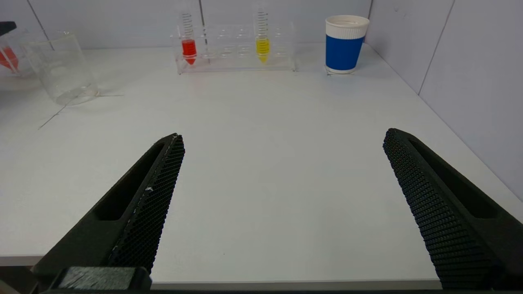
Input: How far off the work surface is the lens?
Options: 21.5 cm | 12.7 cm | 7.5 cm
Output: 21.5 cm
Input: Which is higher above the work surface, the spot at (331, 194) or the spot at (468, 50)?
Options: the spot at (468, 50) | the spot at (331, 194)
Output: the spot at (468, 50)
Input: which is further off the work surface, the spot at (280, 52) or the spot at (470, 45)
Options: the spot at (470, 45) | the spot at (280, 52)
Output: the spot at (470, 45)
